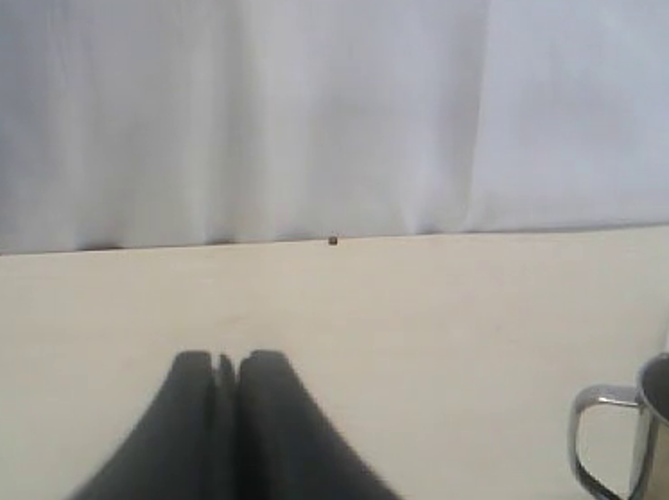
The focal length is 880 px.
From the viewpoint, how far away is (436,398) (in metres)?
0.502

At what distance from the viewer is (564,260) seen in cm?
66.0

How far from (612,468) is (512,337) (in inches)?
4.82

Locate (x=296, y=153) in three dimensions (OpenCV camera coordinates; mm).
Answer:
(-28, -72, 653)

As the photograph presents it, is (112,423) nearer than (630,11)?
Yes

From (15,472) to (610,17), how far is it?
49.1 cm

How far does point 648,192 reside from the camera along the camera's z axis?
70.7 cm

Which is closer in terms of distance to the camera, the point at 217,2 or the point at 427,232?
the point at 217,2

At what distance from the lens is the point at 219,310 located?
1.918 ft

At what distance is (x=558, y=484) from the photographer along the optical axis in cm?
44.0

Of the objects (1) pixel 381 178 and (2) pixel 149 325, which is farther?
(1) pixel 381 178

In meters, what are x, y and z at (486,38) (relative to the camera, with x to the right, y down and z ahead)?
(0.106, -0.149, 0.632)

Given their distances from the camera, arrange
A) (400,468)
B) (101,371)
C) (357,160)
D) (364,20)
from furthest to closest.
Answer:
(357,160) > (364,20) > (101,371) > (400,468)

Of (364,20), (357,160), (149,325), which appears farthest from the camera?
(357,160)

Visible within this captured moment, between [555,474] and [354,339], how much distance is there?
0.152 meters

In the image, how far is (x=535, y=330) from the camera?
57.0 cm

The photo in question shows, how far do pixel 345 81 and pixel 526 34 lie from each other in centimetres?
12.9

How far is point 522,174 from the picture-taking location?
2.248ft

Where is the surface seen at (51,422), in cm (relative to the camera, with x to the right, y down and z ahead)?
(-15.4, 9.4, 47.1)

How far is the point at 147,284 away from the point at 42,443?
0.601ft

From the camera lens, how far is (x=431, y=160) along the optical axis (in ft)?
2.199

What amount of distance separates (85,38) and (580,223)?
0.399 metres

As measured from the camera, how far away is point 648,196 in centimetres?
70.8
